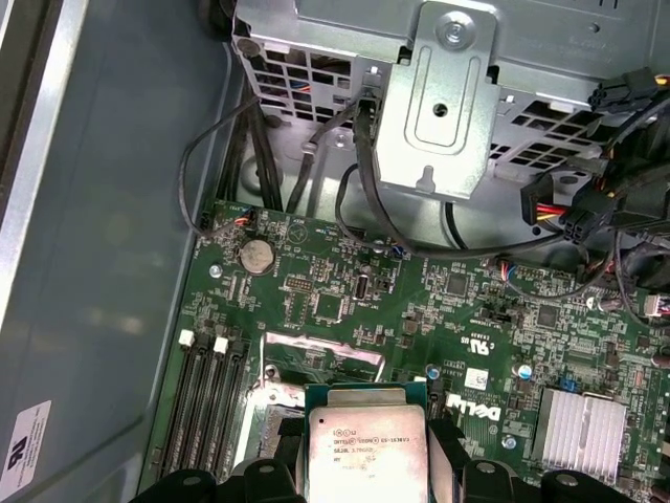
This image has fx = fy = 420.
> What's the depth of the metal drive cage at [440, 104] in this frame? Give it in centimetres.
17.8 centimetres
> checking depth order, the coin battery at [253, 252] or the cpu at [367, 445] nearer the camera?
the cpu
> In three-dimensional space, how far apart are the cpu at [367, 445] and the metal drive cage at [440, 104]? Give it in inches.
5.5 inches
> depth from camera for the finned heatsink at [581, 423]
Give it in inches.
9.4 inches
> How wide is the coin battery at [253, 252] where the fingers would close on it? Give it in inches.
0.8 inches
